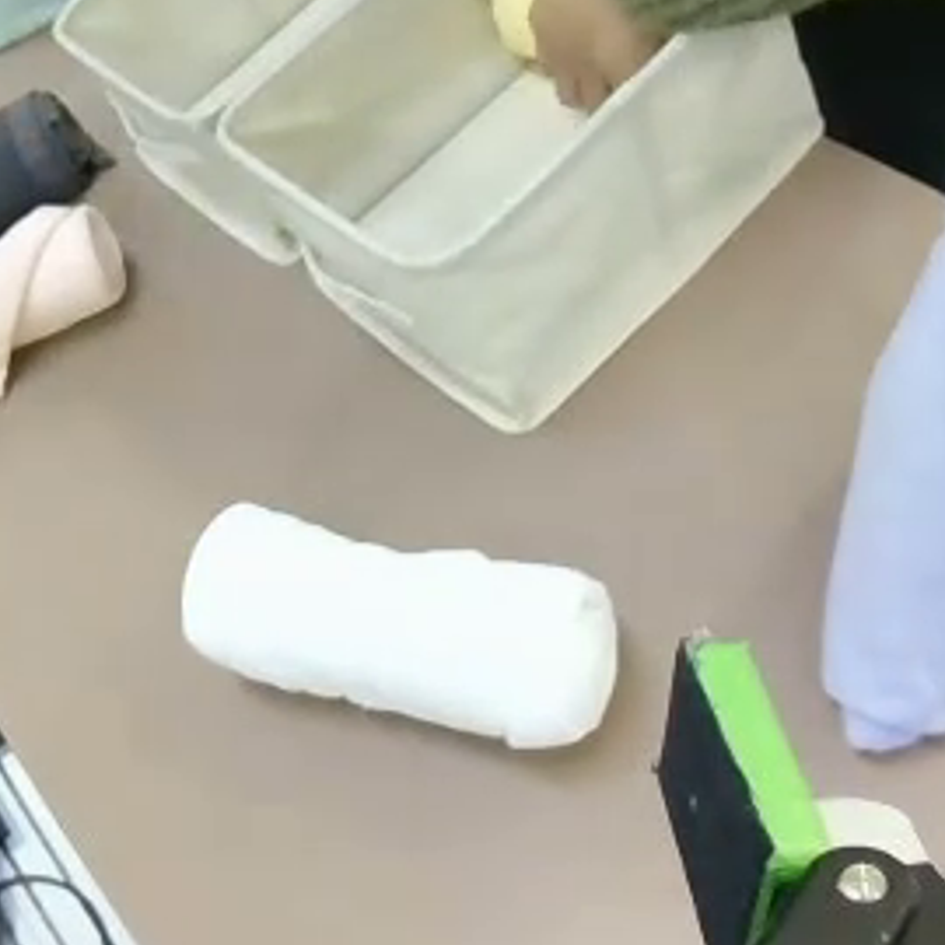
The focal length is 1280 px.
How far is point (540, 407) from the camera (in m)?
0.68
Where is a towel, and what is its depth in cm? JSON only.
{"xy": [929, 554], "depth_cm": 47.9}
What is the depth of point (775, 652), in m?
0.56
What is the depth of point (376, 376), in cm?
75.9
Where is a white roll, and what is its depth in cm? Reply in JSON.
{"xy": [470, 642], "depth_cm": 55.3}
